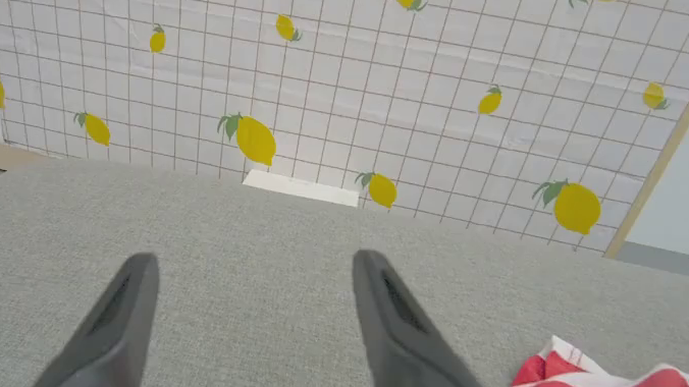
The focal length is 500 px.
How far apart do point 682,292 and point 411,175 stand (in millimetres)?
556

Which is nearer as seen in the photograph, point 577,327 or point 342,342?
point 342,342

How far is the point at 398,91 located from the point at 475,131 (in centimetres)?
14.9

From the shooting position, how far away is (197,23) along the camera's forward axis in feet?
2.857

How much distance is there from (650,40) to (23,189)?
0.882 metres

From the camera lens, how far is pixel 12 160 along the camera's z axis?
39.22 inches

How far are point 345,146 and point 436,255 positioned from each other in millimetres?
562

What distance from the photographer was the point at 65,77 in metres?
0.924

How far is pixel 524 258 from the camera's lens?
0.438m

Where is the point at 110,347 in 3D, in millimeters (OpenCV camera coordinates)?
(-40, 27, 80)

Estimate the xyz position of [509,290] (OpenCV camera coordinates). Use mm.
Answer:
(114, 70, 384)

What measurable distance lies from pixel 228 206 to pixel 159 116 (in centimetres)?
61.5

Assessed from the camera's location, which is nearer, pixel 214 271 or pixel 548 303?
pixel 214 271

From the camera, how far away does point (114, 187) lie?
1.358ft

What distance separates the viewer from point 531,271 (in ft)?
1.376

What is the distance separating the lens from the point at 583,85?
885 millimetres

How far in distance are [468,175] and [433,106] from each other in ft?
0.471

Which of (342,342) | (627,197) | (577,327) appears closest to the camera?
(342,342)

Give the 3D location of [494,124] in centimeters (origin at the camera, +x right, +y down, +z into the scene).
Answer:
(24.4, -11.4, 92.1)

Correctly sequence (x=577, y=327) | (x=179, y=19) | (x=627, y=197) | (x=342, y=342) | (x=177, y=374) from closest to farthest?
(x=177, y=374) < (x=342, y=342) < (x=577, y=327) < (x=179, y=19) < (x=627, y=197)

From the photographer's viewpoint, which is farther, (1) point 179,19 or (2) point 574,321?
(1) point 179,19

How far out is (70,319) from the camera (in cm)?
26.1

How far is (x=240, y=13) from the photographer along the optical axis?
0.861 meters
